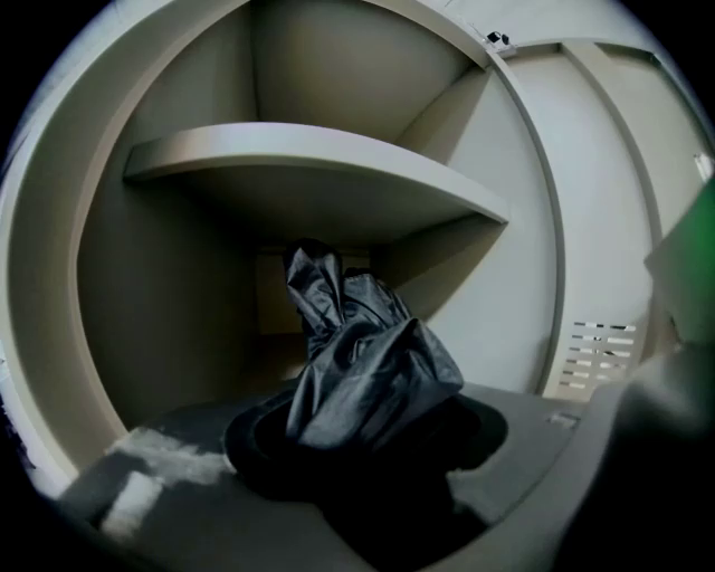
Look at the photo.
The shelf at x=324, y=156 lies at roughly 8.0 centimetres from the camera.
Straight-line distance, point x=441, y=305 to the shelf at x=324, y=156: 22.1 centimetres.
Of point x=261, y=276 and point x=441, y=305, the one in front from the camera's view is point x=441, y=305.
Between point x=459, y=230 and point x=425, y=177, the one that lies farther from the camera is point x=459, y=230.
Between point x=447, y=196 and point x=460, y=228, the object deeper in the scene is point x=460, y=228.
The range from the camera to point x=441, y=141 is 19.5 centimetres.
